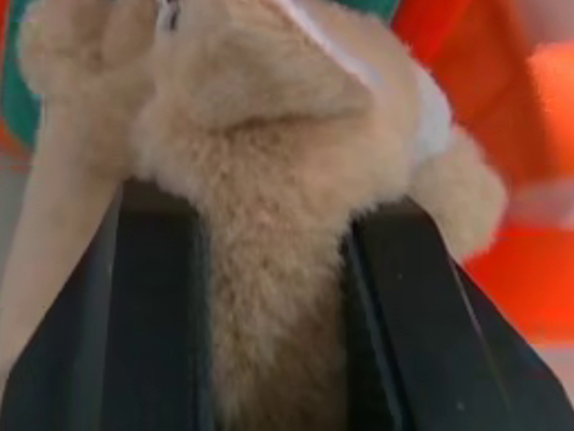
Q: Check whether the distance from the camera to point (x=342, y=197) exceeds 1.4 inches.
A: yes
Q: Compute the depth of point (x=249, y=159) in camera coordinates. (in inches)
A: Roughly 3.1 inches from the viewpoint.
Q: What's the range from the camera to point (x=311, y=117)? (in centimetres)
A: I'd say 8.0 centimetres.
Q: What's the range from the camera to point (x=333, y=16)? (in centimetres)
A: 9.1 centimetres, roughly.
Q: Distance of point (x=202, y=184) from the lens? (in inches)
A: 3.1 inches, roughly.
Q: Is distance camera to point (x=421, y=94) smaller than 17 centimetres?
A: yes
